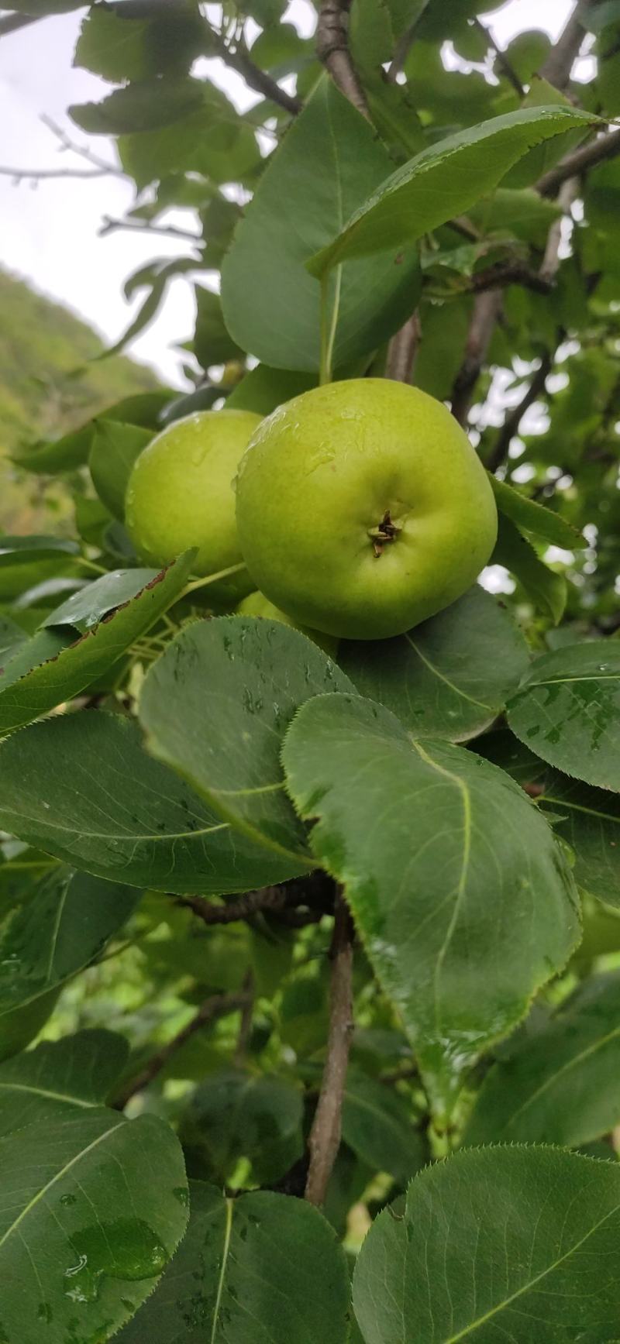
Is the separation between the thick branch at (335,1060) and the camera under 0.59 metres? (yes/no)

Yes

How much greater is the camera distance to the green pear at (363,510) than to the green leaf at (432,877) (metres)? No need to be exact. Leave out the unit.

0.08

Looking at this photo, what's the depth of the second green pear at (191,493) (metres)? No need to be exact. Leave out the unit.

0.34

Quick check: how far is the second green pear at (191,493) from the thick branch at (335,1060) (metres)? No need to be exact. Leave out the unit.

0.17

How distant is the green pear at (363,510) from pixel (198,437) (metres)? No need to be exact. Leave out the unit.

0.08

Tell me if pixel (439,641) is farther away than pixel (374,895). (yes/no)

Yes

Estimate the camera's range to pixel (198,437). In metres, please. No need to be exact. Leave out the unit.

0.35

